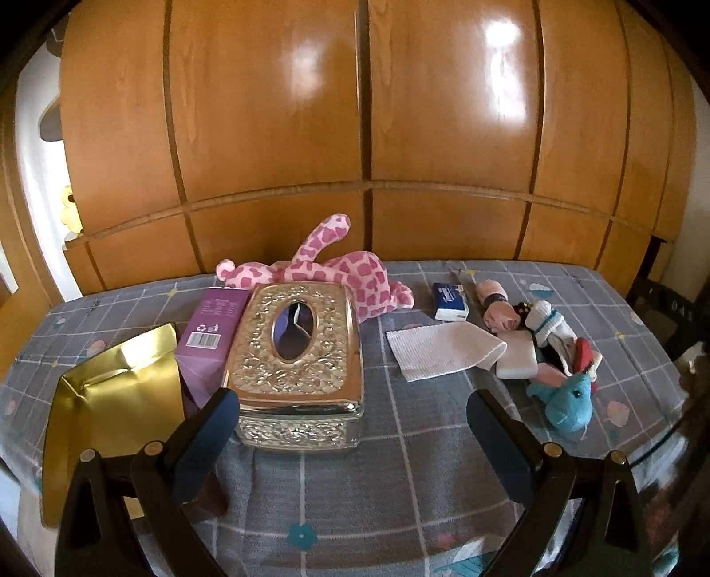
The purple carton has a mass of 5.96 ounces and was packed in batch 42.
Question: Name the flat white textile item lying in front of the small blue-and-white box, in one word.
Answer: Cloth

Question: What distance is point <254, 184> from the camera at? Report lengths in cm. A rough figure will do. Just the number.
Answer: 46

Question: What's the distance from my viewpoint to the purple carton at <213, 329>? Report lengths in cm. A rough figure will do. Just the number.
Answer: 26

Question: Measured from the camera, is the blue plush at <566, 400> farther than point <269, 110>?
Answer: No.

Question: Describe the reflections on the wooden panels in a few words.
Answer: Bright glare spots near the top

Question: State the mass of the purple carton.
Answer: 5.96 ounces

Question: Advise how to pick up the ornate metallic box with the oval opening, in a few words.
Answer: Grip firmly by its sides, keeping level

